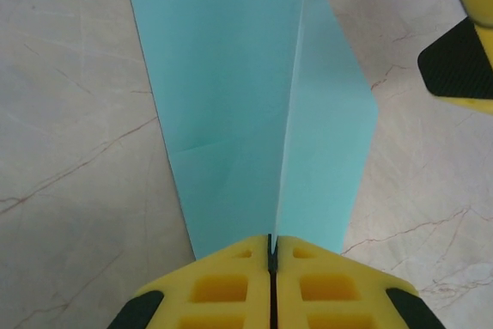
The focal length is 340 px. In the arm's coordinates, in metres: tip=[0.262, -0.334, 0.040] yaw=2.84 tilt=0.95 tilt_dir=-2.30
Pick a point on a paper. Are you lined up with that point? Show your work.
Paper: pixel (232, 67)
Spot straight below the gripper: (238, 256)
Error right in the picture ≈ -0.006 m
Error up in the picture ≈ 0.068 m
Picture right, in the arm's axes = (cos(yaw), sin(yaw)) = (cos(2.84), sin(2.84)) = (-0.955, 0.297)
Picture up, in the arm's axes = (-sin(yaw), cos(yaw)) = (-0.297, -0.955)
Move = error right * picture right + error up * picture up = -0.006 * (-0.955, 0.297) + 0.068 * (-0.297, -0.955) = (-0.014, -0.067) m
Goal = tip + move = (0.262, -0.334) + (-0.014, -0.067) = (0.248, -0.401) m
Length of the move = sqrt((-0.014)^2 + (-0.067)^2) = 0.068 m
Lined up (within 0.02 m)? 0.068 >= 0.02, so no
